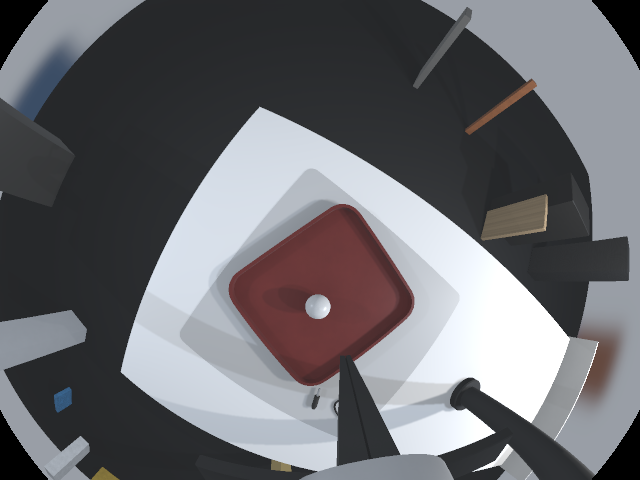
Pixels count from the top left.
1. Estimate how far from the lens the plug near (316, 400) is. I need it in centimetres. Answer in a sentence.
The picture puts the plug near (316, 400) at a depth of 34.0 centimeters.
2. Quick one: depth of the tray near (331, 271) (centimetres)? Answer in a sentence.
From the lens, the tray near (331, 271) is about 37.6 centimeters away.
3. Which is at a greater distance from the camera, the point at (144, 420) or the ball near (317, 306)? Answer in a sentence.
Seen from the camera, of the point at (144, 420) and the ball near (317, 306) the further one is the point at (144, 420).
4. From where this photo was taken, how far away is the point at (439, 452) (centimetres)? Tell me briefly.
The point at (439, 452) is at a depth of 36.6 centimeters.
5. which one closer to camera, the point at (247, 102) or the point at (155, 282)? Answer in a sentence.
Between the point at (247, 102) and the point at (155, 282), the one that comes first in depth is the point at (155, 282).
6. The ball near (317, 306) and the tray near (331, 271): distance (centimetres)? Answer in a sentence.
The real-world distance between the ball near (317, 306) and the tray near (331, 271) is approximately 7.1 centimeters.
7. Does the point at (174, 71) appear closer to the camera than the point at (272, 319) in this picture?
No.
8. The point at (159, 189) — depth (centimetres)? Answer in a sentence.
From the viewpoint of this photo, the point at (159, 189) is 116.4 centimeters away.
